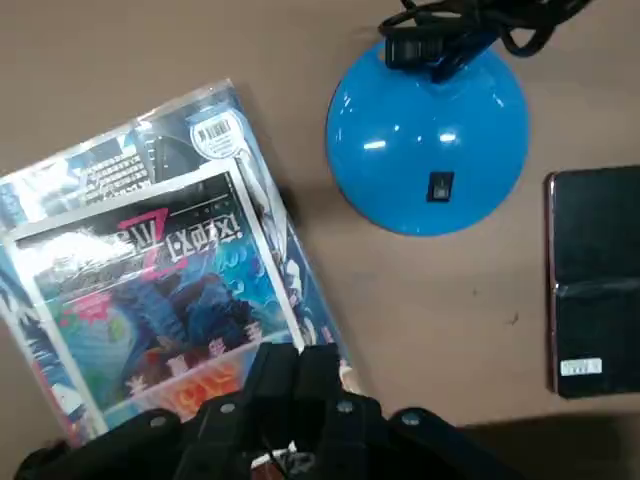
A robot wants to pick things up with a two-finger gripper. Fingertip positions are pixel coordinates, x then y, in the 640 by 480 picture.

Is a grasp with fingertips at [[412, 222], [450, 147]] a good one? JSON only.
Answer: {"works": false, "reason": "blocked"}

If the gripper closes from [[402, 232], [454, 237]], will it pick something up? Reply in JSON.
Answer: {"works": false, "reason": "misses"}

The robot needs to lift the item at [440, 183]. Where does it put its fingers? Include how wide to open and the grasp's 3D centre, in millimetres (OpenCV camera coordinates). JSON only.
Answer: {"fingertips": [[404, 187], [457, 189]], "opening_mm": 36, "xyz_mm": [72, -37, 259]}

